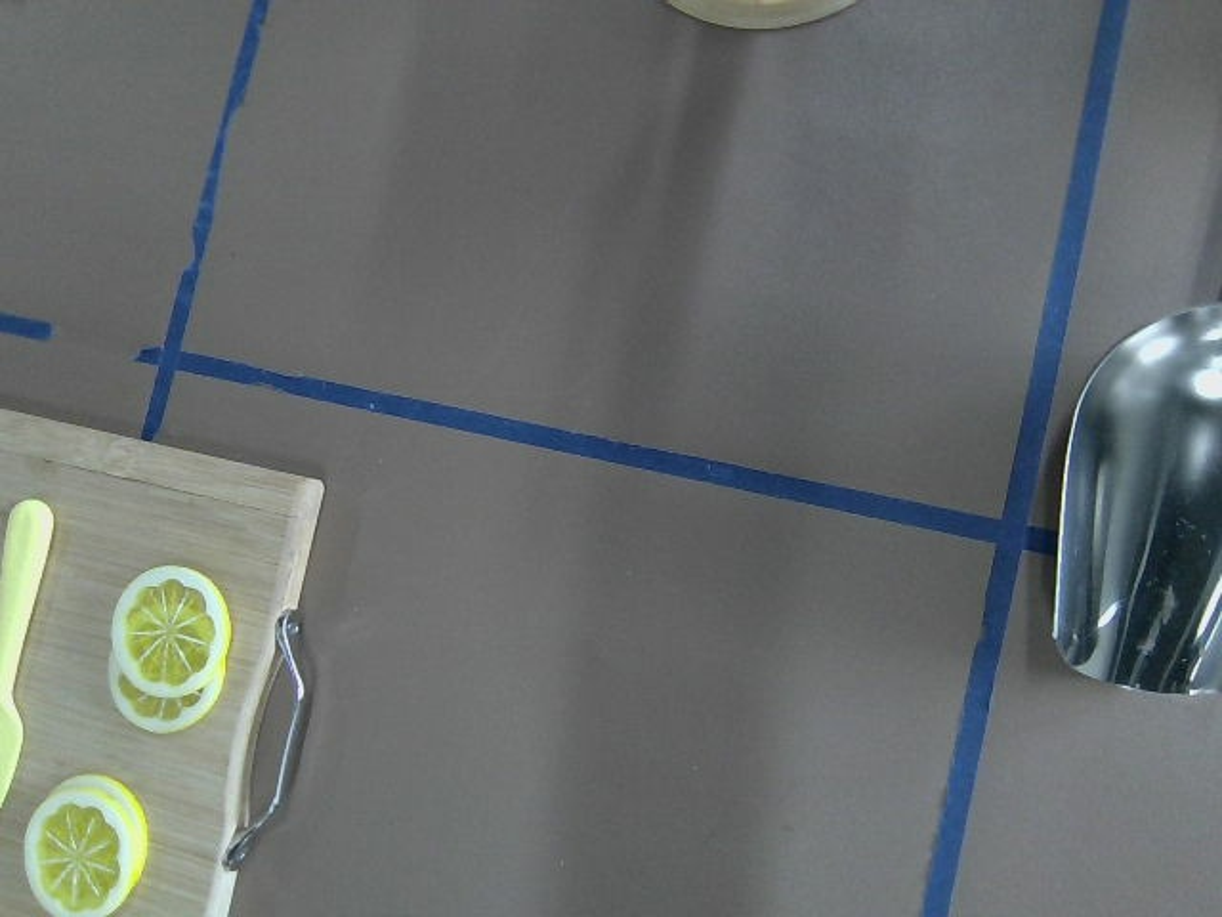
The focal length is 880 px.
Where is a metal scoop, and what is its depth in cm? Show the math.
Pixel: (1138, 554)
Edges: (1137, 333), (1137, 688)
Apparent size = 688 − 333 = 355 px
Real size ≈ 13.7 cm
Depth = focal length × real size ÷ apparent size = 880 × 13.7 ÷ 355 = 34.0 cm
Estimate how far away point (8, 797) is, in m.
0.417
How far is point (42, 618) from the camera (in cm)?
42.1
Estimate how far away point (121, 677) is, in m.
0.405
